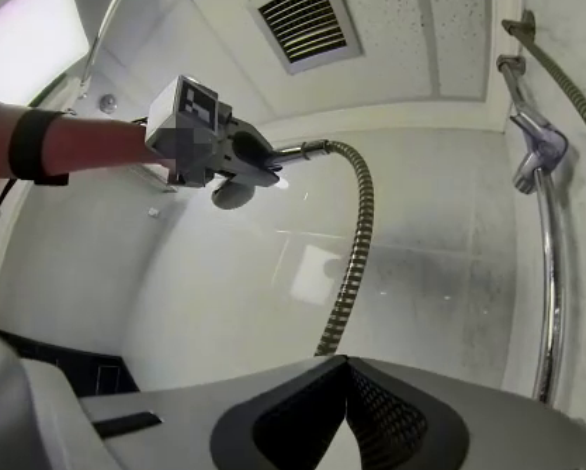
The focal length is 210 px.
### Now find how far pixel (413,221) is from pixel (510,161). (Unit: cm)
About 31.5 cm

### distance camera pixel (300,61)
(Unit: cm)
About 57.0 cm

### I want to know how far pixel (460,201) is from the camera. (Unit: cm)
About 38.8 cm

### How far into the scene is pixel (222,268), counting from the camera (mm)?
About 724 mm

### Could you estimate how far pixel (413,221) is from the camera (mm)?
About 435 mm

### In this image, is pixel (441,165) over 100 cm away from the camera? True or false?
False

